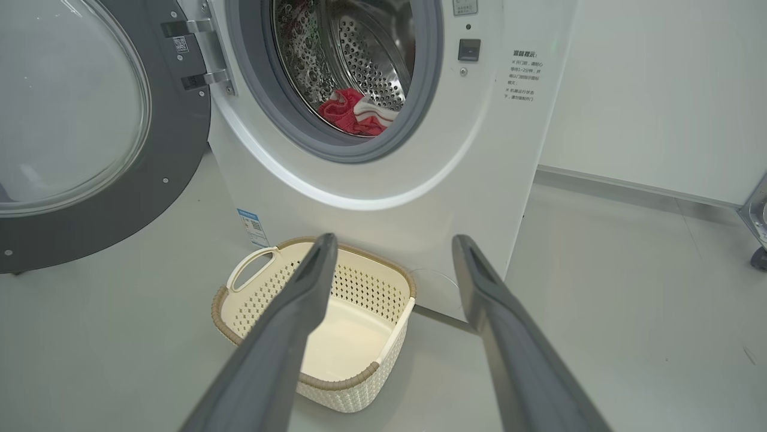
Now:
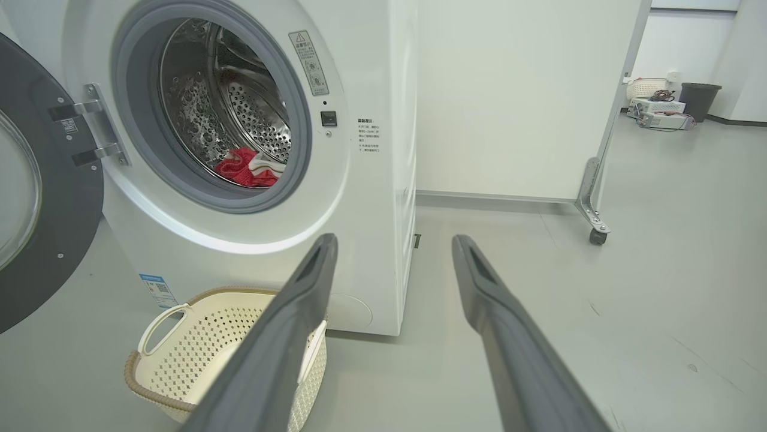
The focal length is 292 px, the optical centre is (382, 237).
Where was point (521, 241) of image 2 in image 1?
[653, 245]
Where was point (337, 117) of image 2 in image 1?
[480, 48]
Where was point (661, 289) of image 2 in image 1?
out of view
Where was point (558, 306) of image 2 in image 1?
[696, 338]
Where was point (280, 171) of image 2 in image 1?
[388, 119]
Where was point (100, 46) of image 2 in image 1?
out of view
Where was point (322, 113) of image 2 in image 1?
[462, 41]
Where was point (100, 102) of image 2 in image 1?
[213, 21]
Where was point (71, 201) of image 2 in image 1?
[180, 127]
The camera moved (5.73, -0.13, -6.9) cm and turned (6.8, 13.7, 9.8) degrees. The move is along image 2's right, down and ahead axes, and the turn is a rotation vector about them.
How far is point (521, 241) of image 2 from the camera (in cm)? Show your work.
Match in image 1: (653, 245)
Lens distortion: too large to triangulate
Estimated depth ≈ 91.8 cm
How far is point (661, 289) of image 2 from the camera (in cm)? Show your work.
Match in image 1: out of view, so can't triangulate
Estimated depth ≈ 70.0 cm
